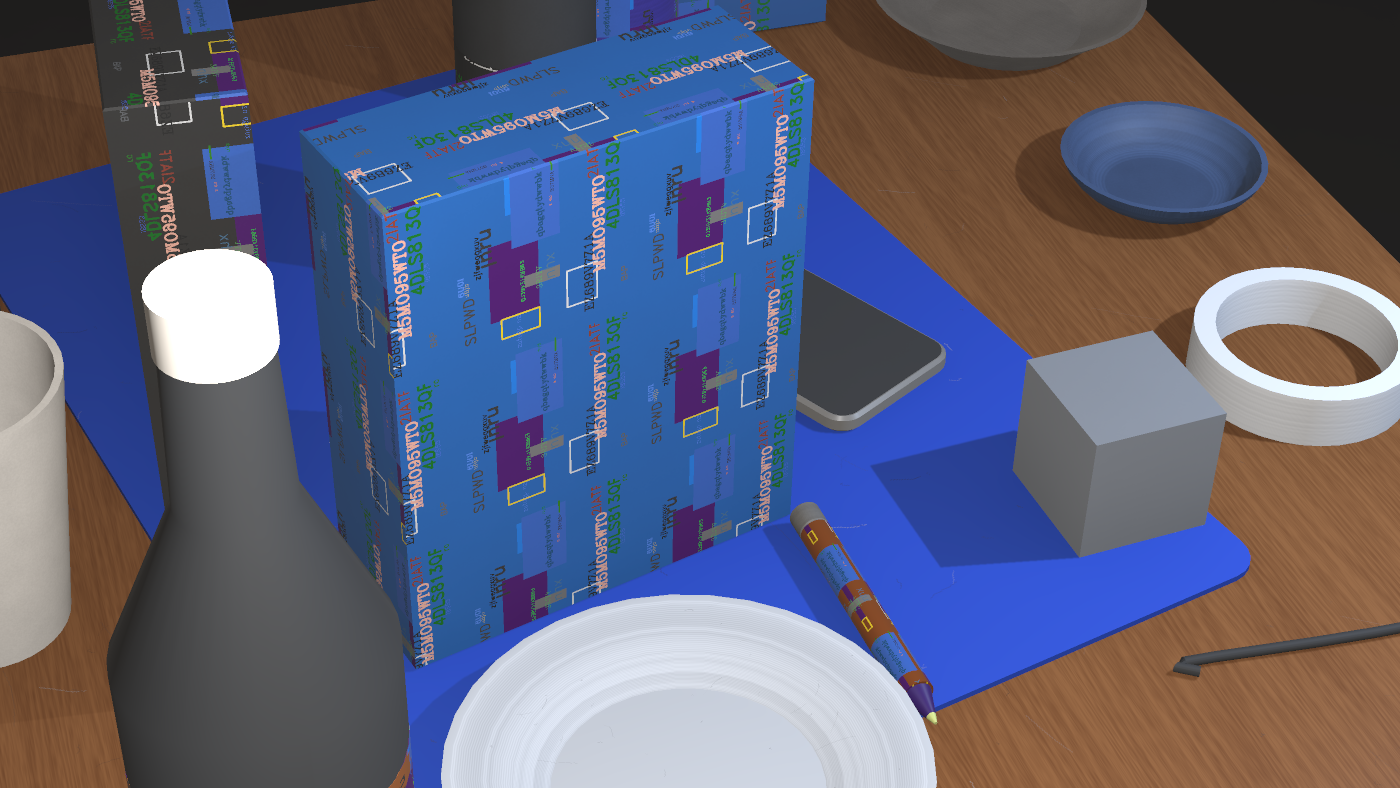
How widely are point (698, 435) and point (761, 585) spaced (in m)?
0.067

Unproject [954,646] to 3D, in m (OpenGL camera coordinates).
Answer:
(0.095, -0.094, -0.895)

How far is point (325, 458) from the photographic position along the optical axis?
3.195 ft

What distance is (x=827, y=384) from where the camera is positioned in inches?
39.56

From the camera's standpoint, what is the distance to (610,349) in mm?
845

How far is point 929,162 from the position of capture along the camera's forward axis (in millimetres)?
1161

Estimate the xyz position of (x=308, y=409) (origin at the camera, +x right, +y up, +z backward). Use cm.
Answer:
(-16.2, -0.6, -99.8)

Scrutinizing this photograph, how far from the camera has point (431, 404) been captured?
0.812m

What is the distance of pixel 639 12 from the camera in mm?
1125

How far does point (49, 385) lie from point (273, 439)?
31.4 centimetres

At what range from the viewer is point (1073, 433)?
917 mm

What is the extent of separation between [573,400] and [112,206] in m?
0.360

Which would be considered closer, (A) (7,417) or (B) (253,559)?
(B) (253,559)

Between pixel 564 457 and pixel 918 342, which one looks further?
pixel 918 342

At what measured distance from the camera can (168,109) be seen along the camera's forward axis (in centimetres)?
81.8

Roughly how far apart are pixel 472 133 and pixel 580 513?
15.9 cm

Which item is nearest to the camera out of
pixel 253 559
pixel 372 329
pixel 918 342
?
pixel 253 559
